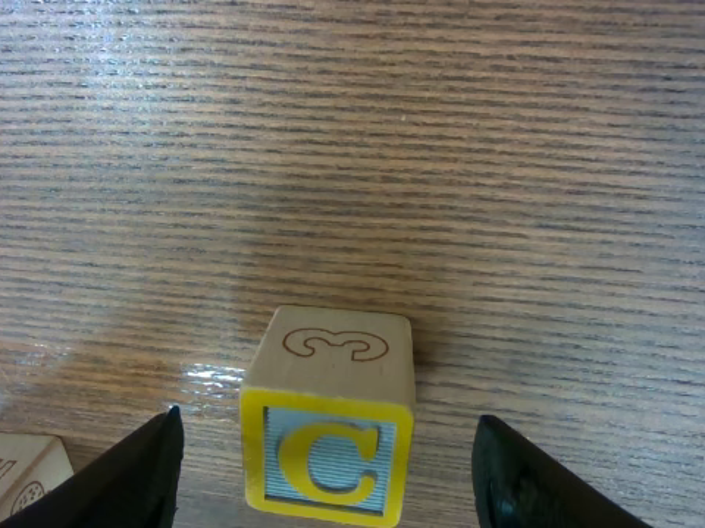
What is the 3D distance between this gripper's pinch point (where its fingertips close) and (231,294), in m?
0.038

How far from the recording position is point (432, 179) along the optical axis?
94 millimetres

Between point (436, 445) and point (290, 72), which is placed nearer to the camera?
point (290, 72)

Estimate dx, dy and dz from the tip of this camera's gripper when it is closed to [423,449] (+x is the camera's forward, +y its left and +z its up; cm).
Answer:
(2.5, -2.3, -1.2)

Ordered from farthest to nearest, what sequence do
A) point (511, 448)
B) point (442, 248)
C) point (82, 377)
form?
point (82, 377) → point (442, 248) → point (511, 448)

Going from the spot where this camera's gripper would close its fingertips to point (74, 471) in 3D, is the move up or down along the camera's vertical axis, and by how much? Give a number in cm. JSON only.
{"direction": "down", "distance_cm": 2.7}

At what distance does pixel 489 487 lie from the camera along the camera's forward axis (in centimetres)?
8.6

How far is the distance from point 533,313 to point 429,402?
0.032 metres

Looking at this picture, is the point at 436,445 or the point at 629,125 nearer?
the point at 629,125

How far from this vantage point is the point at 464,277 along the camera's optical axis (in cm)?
10.1

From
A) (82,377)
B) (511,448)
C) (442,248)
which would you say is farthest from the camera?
(82,377)

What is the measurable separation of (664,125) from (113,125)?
10.4 cm

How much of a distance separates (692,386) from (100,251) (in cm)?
13.4

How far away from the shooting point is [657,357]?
0.104 m

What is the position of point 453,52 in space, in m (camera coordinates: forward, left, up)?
(0.084, -0.018, 0.037)

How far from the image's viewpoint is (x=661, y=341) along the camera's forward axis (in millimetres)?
103

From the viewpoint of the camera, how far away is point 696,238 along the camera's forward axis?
94mm

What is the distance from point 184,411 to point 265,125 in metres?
0.077

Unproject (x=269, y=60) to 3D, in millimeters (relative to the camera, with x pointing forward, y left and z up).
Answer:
(87, 15, 38)

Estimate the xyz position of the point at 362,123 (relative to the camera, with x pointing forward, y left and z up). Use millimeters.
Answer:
(90, -2, 27)

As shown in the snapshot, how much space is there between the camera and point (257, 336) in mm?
111

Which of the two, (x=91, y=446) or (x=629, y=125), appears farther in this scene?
(x=91, y=446)

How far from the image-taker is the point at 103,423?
126mm

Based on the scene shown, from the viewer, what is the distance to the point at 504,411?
113mm

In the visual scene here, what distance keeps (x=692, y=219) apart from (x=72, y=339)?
0.457 feet

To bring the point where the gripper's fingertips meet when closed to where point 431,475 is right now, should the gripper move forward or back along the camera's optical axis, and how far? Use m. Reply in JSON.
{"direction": "forward", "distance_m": 0.028}

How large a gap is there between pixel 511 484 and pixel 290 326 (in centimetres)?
4.9
